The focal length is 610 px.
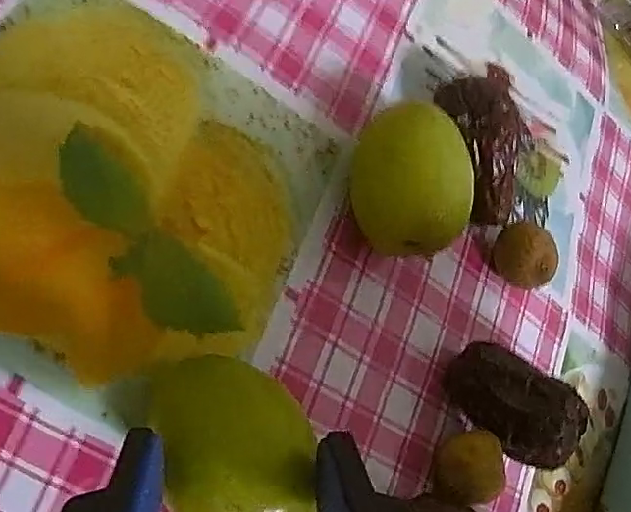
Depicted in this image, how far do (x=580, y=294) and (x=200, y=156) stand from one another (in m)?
0.18

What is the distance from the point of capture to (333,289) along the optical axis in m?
0.18

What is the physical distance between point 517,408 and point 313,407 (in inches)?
2.67

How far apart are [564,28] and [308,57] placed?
0.18m

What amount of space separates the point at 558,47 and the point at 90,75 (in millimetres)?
239

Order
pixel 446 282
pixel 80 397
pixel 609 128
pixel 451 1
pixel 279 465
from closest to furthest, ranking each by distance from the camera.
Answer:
pixel 279 465
pixel 80 397
pixel 446 282
pixel 451 1
pixel 609 128

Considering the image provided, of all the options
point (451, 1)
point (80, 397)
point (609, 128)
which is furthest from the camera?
point (609, 128)

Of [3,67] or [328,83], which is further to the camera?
[328,83]

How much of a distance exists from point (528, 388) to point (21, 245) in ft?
0.52

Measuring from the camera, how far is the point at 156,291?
155mm

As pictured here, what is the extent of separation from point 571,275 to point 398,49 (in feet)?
0.41

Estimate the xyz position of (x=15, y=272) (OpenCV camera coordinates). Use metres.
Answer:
(-0.074, 0.004, 0.136)

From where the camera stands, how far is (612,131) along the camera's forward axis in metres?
0.30

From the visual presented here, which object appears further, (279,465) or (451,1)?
(451,1)

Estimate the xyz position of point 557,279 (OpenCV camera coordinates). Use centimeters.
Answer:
(10.6, 0.9, 24.9)

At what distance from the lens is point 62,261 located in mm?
143

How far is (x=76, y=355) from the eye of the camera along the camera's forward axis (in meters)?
0.14

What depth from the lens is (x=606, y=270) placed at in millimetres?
276

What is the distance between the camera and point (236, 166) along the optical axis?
0.578 ft

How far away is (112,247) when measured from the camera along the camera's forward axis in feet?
0.50

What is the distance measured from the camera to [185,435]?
115 millimetres

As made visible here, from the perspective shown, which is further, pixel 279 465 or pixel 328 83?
pixel 328 83

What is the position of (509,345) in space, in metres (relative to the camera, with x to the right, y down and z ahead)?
(0.076, 0.034, 0.225)
